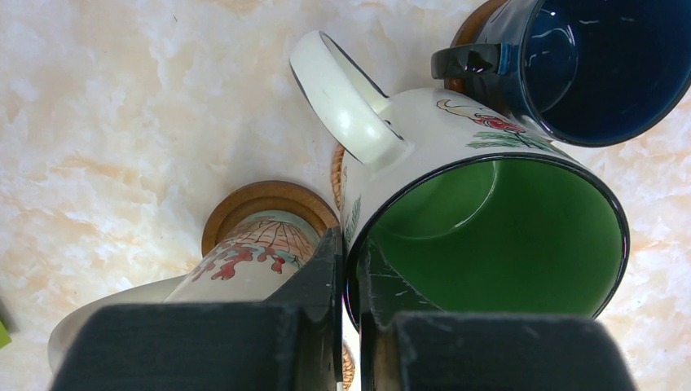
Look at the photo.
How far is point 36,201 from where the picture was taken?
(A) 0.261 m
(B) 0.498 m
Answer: (A) 0.261 m
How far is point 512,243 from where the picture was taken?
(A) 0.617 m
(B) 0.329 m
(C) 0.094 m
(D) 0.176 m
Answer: (D) 0.176 m
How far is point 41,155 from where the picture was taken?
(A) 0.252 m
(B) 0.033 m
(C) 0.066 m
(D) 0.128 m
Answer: (A) 0.252 m
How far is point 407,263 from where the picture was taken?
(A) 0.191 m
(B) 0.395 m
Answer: (A) 0.191 m
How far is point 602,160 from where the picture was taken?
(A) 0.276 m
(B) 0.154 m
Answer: (A) 0.276 m
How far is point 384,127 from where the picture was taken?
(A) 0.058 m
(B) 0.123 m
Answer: (B) 0.123 m
